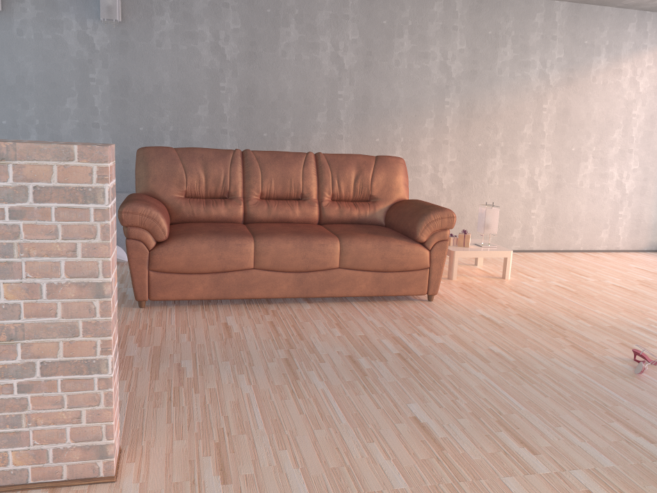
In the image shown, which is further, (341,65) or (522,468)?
(341,65)

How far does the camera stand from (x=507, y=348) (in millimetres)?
3390

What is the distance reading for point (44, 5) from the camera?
4.89 meters

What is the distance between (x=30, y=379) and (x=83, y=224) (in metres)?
0.50

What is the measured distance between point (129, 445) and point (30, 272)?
766mm

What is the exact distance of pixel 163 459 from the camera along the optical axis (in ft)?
6.94

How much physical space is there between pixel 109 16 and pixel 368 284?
2949 millimetres

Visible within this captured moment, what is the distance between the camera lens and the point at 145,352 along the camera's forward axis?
10.1 ft

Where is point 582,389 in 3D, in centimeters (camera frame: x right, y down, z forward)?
(119, 67, 287)

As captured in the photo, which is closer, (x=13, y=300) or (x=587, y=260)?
(x=13, y=300)

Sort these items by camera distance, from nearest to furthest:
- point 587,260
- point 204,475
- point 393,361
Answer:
point 204,475
point 393,361
point 587,260

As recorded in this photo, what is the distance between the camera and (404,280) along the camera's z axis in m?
4.18

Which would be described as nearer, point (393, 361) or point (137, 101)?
point (393, 361)

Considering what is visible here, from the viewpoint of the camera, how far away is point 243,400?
8.52 ft

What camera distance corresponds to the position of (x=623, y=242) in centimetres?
662

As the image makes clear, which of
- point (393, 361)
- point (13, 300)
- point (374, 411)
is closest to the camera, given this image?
point (13, 300)

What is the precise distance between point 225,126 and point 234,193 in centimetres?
115

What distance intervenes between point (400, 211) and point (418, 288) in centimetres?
65

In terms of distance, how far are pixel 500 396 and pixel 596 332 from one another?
52.4 inches

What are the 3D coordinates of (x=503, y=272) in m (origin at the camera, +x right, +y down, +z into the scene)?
(1.45, 0.21, 5.09)

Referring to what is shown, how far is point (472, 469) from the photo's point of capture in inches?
84.3

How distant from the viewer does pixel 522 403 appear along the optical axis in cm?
269

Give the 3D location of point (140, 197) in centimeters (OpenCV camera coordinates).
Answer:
(-121, -31, 396)
